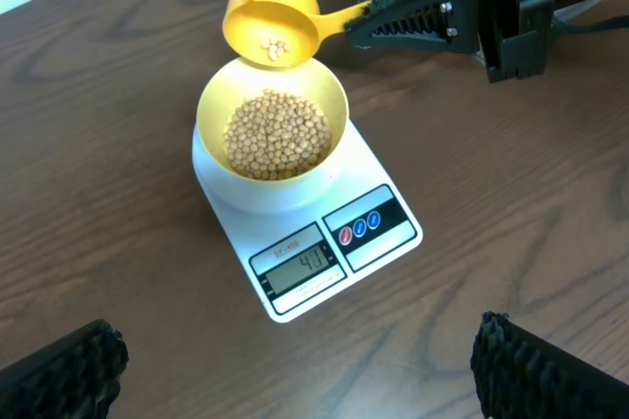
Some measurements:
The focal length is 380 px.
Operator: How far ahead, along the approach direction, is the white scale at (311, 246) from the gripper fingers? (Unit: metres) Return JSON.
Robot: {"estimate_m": 0.209}
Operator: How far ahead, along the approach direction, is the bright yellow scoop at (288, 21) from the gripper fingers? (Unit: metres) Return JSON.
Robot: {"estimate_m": 0.200}
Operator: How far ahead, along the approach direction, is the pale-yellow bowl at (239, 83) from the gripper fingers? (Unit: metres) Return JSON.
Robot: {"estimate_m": 0.269}
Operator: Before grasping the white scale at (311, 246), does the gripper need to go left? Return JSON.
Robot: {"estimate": false}
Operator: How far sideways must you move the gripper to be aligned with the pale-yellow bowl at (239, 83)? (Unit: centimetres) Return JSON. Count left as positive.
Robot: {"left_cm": 5.2}
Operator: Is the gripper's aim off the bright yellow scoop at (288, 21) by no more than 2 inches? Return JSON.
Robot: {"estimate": false}
